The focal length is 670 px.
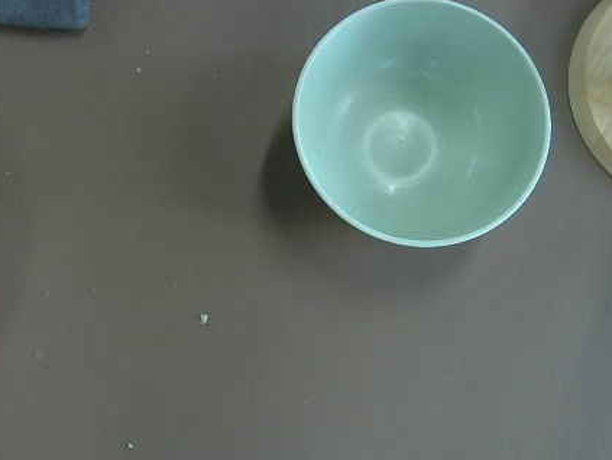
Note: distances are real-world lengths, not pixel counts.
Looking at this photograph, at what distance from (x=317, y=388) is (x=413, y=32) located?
208mm

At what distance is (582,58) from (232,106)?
0.213 meters

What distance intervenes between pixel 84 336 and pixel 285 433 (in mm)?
129

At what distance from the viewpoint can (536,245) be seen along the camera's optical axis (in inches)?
15.99

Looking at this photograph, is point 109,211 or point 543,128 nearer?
point 543,128

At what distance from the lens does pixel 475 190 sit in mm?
377

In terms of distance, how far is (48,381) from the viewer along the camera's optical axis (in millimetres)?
379

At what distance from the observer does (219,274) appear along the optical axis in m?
0.392

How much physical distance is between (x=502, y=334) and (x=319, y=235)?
0.121m

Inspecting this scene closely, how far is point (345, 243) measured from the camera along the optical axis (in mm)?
399

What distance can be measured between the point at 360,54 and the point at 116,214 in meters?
0.170

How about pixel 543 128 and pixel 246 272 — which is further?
pixel 246 272

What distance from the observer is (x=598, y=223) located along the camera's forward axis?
410 mm

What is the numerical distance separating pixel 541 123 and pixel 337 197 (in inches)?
4.42

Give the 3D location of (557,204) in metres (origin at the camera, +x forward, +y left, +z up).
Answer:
(0.410, -0.150, 0.015)

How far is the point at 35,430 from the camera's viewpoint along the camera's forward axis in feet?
1.231

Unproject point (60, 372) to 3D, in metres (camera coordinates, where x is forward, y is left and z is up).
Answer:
(0.380, 0.142, -0.083)

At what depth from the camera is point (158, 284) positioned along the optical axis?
389 mm

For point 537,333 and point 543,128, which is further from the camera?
point 537,333

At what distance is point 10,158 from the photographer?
39.2 cm

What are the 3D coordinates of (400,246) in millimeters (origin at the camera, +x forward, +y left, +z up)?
(401, -55, -10)
